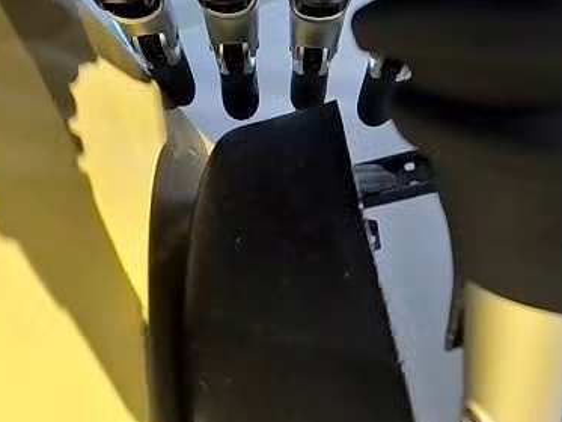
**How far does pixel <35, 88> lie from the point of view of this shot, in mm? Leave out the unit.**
86

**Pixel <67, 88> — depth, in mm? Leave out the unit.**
96

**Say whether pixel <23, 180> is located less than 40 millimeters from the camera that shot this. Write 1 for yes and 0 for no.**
0

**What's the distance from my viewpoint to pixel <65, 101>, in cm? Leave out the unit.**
9.4

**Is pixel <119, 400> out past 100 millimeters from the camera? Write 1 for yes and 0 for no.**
0

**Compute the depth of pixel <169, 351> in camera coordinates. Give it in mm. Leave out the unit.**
98

